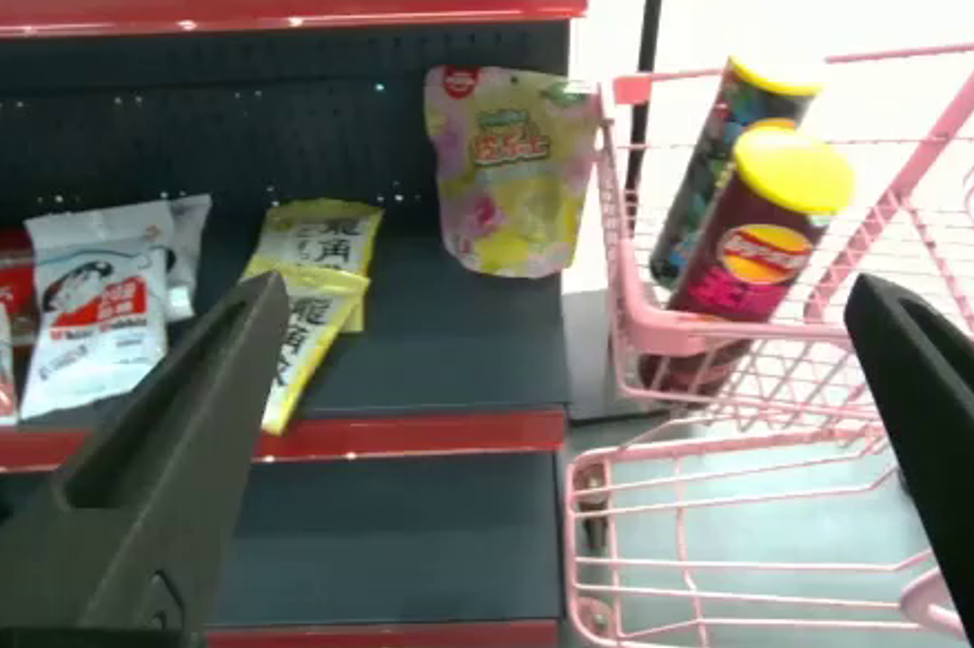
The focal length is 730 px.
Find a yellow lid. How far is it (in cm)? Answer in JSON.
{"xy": [793, 167], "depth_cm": 40.5}
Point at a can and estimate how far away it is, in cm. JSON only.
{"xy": [764, 96], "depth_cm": 48.5}
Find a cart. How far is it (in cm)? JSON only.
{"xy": [759, 453], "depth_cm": 120.2}
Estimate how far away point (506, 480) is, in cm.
105.1
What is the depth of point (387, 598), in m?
0.957
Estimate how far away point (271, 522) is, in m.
1.023
